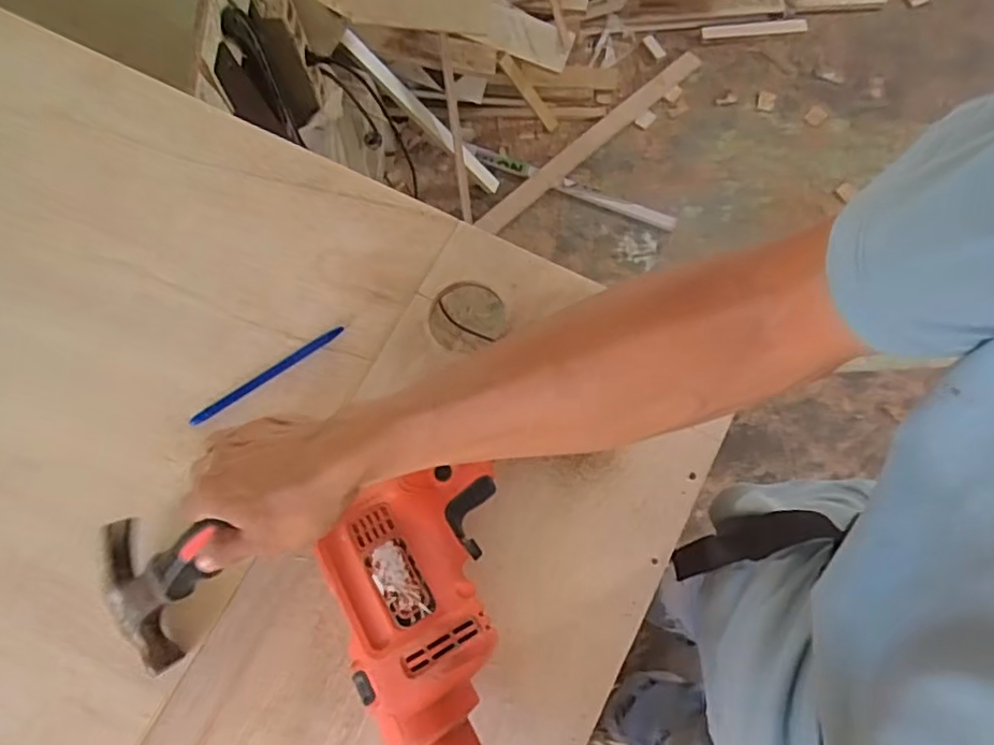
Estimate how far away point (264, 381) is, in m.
0.528
